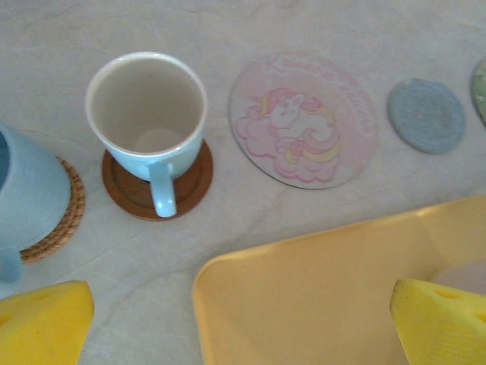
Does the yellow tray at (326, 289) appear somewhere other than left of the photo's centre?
Yes
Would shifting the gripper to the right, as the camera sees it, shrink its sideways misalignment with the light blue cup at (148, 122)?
No
